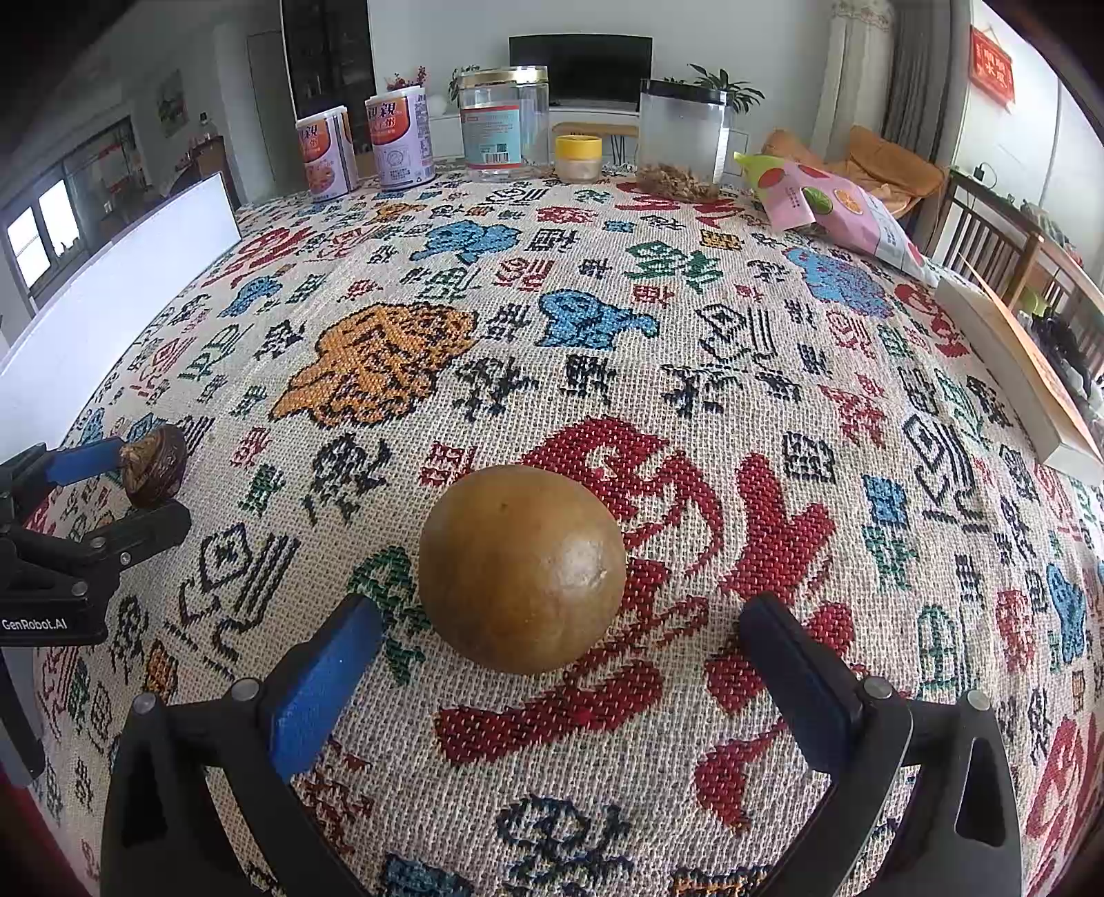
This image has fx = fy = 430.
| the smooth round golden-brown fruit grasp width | 0.044 meters |
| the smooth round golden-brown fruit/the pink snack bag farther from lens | The pink snack bag |
